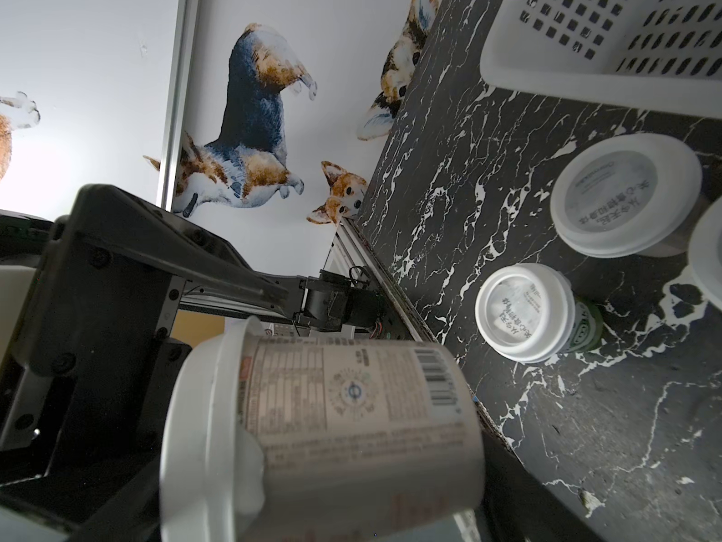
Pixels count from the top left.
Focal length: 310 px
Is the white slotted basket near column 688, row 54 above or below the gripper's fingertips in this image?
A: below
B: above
B: above
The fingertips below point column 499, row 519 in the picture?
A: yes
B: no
B: no
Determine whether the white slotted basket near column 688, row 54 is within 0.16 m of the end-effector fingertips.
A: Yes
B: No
B: No
